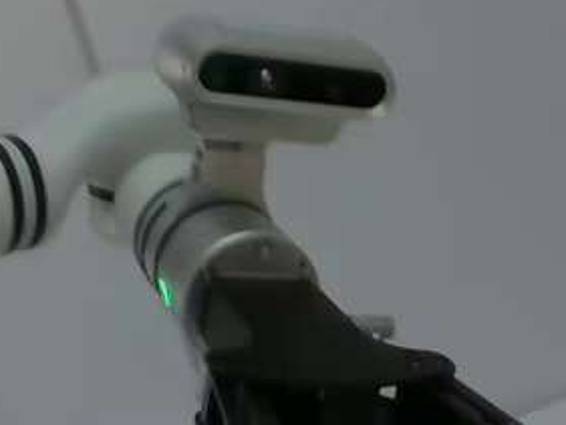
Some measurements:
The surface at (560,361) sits 1.010 m from the camera.
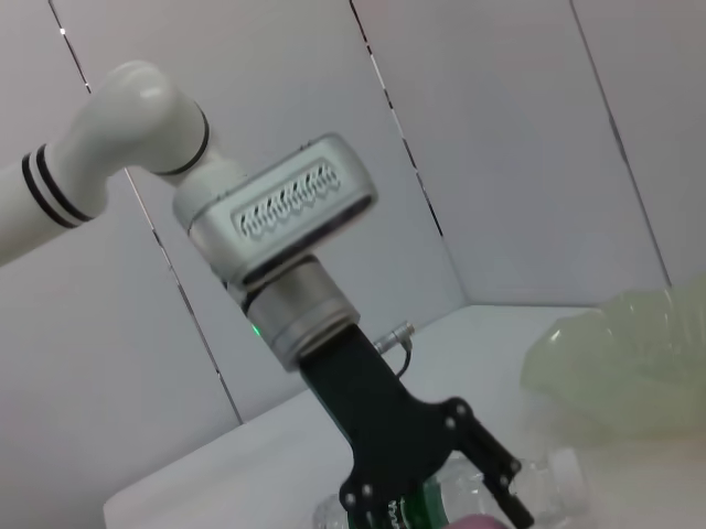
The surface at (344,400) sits 0.399 m from the camera.
